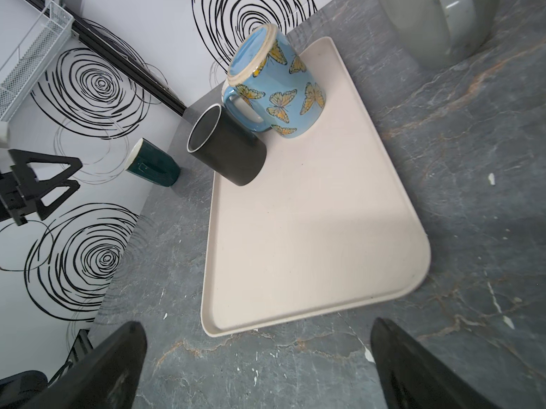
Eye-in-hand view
<question>What left-right and up-down translation of the end effector aligns it with the blue butterfly mug near <278, 89>, leaving depth alone?
[A] right 2.9 cm, then down 6.8 cm
[B] right 2.9 cm, then up 6.8 cm
[C] left 2.9 cm, then down 6.8 cm
[D] left 2.9 cm, then up 6.8 cm</question>
<answer>B</answer>
<question>Estimate the camera's range to the blue butterfly mug near <278, 89>.
[A] 85.4 cm
[B] 49.3 cm
[C] 28.5 cm</question>
<answer>C</answer>
